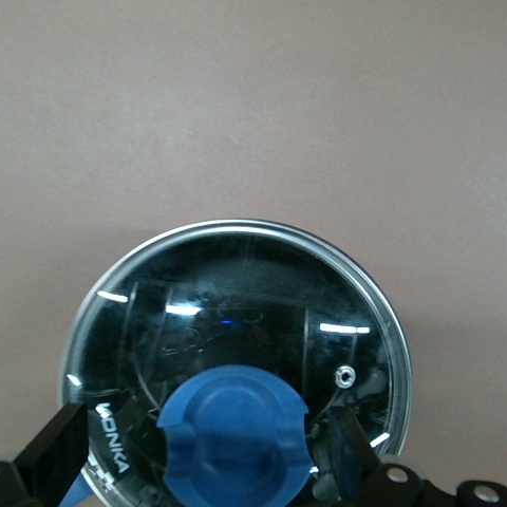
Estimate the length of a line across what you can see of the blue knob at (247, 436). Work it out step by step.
Actual span ≈ 5.2 cm
Endpoints: (165, 436), (304, 436)
Span in the image = 304 − 165 = 139 px
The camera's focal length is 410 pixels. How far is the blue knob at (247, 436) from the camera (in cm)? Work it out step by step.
Distance from the camera = focal length × actual span / span in the image = 410 × 5.2 / 139 = 15.3 cm
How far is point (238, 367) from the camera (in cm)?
15.8
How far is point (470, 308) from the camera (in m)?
0.28
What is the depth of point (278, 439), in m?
0.15
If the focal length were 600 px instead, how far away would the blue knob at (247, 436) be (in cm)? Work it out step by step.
Distance from the camera = focal length × actual span / span in the image = 600 × 5.2 / 139 = 22.4 cm
